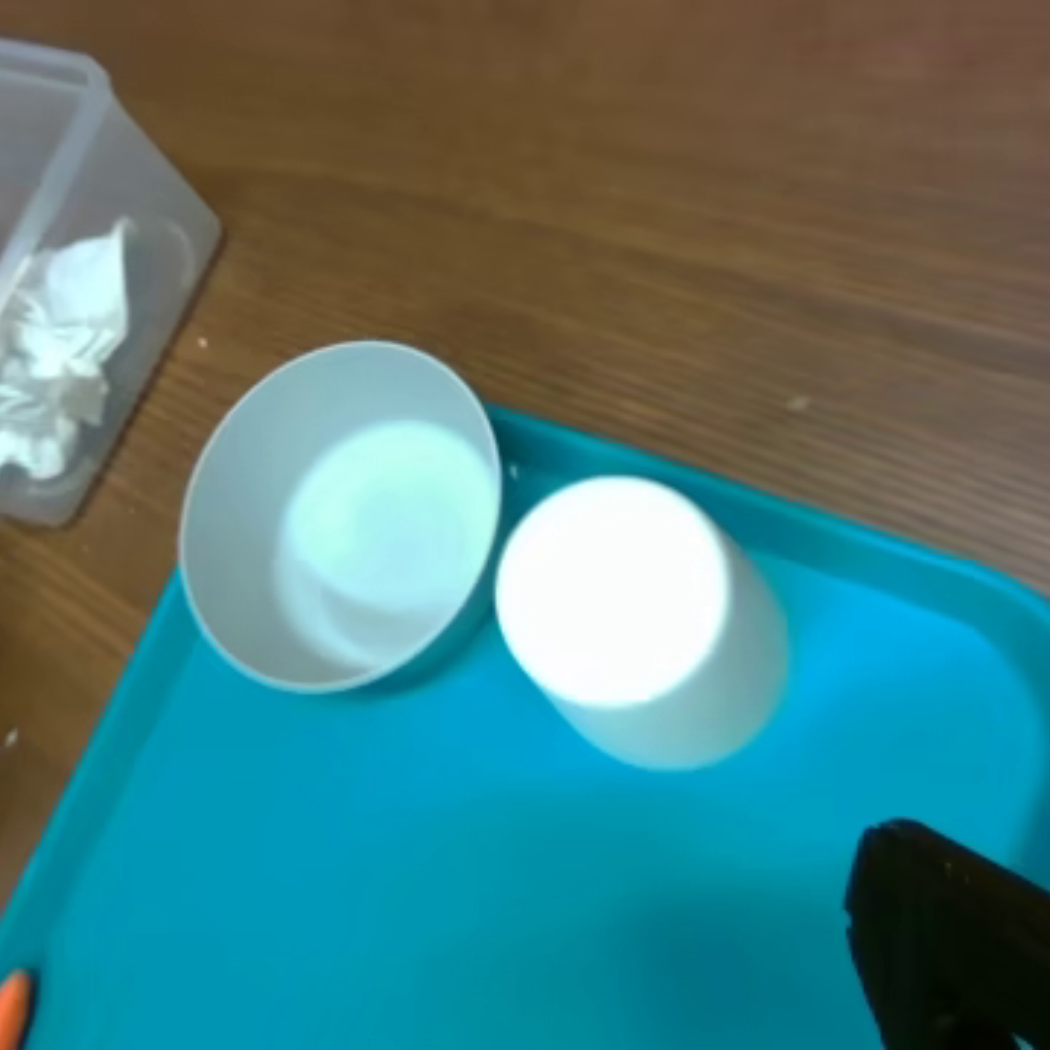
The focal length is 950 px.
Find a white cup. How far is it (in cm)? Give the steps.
Position in the image: (643, 628)
Endpoints: (559, 707), (728, 538)
Apparent size = √((728 - 559)² + (707 - 538)²) = 239 px
Actual size ≈ 5.6 cm
Depth = focal length × actual size / apparent size = 950 × 5.6 / 239 = 22.3 cm
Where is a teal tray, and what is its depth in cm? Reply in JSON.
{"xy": [351, 873], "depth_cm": 32.0}
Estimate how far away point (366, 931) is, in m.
0.31
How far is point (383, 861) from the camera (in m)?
0.32
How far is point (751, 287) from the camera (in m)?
0.33
